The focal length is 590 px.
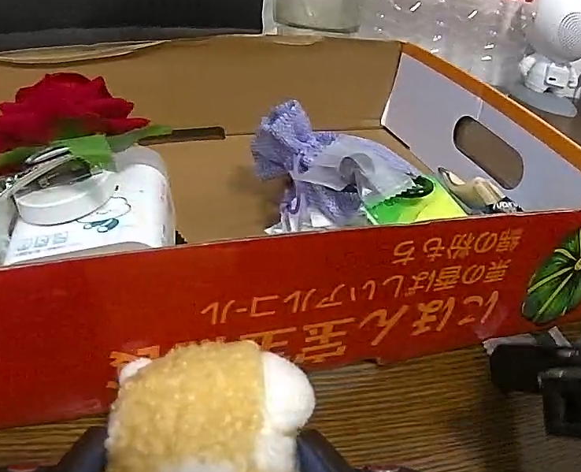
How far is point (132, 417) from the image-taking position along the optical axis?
0.131 meters

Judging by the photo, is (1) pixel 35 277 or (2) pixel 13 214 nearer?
(1) pixel 35 277

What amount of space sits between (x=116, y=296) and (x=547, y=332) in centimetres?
19.6

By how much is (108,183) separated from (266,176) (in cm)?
11.4

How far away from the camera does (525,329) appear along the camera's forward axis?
25.4 centimetres

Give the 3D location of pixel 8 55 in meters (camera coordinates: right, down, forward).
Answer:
(-0.164, -0.112, 0.311)

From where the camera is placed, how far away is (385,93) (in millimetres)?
426

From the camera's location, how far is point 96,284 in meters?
0.154

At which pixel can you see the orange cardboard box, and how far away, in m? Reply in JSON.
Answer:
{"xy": [288, 315], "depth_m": 0.189}

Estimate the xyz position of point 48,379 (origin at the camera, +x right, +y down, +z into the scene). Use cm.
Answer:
(-7.5, 4.4, 16.8)

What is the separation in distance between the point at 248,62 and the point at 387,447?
26.4 cm

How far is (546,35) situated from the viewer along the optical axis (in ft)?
1.813

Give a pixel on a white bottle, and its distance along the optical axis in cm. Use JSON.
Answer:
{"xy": [91, 228], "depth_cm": 20.1}

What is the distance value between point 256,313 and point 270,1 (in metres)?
0.396

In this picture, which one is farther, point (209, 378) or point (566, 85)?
point (566, 85)

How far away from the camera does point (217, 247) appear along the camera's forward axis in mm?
161

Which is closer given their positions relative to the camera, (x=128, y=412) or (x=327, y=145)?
(x=128, y=412)

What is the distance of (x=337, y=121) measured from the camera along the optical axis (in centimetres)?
42.5

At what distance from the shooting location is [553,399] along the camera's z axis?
16.4 centimetres
